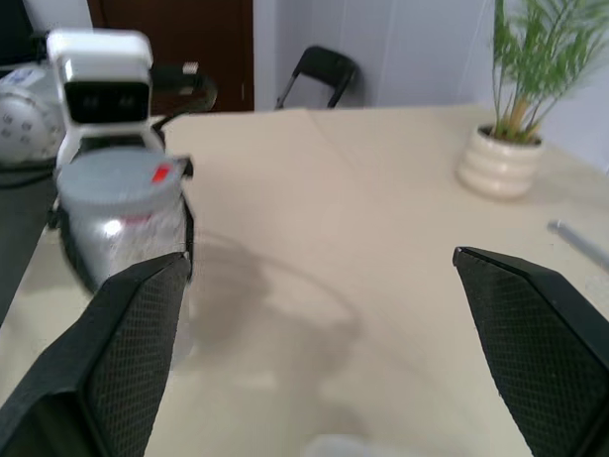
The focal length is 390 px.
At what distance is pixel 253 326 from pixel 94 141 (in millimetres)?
177

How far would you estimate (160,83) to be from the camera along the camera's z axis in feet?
0.685

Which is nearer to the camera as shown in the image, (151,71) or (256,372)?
(151,71)

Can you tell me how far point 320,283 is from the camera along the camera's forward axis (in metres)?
0.354

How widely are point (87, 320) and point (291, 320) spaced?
10.25 inches

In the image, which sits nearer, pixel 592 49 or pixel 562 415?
pixel 562 415

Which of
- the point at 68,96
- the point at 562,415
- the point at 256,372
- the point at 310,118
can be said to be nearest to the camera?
the point at 562,415

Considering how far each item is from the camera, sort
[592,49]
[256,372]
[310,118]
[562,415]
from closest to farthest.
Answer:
[562,415] → [256,372] → [592,49] → [310,118]

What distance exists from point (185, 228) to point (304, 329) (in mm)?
154

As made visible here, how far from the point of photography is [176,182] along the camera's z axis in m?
0.168

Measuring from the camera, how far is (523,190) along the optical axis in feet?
1.653

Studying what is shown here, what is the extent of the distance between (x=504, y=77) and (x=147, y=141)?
434mm

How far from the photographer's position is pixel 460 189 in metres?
0.521

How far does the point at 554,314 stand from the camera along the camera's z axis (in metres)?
0.066

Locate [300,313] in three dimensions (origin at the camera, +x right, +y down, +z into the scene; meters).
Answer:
(-0.004, 0.071, 0.323)

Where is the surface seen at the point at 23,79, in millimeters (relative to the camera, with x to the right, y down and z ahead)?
(-194, -102, 257)

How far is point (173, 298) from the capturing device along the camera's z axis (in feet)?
0.296

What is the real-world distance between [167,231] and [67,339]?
11.0 centimetres

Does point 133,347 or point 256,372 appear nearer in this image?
point 133,347

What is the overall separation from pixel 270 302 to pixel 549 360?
27.6 centimetres

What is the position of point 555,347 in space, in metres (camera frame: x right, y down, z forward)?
(0.043, 0.020, 0.066)

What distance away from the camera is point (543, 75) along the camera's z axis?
1.436ft

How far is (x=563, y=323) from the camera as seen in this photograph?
6.4 cm
